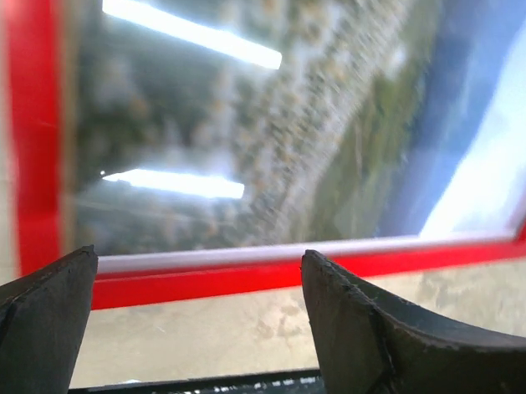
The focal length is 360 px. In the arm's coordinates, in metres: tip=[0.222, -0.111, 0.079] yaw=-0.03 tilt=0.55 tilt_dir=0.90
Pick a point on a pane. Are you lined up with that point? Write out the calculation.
Pane: pixel (300, 117)
Where the gripper would land: (164, 197)
Offset right in the picture: about 0.083 m
Offset up in the picture: about 0.040 m
Picture right, in the arm's axes = (cos(yaw), sin(yaw)) = (cos(-0.03), sin(-0.03)) = (1.000, -0.030)
Picture up, in the arm's axes = (-sin(yaw), cos(yaw)) = (0.030, 1.000)
Move = offset right * picture right + offset up * picture up = 0.083 * (1.000, -0.030) + 0.040 * (0.030, 1.000) = (0.084, 0.038) m
Goal = tip + move = (0.222, -0.111) + (0.084, 0.038) = (0.306, -0.073) m
Distance to move = sqrt(0.084^2 + 0.038^2) = 0.092 m
Lined up (within 0.02 m)? 0.092 >= 0.02, so no
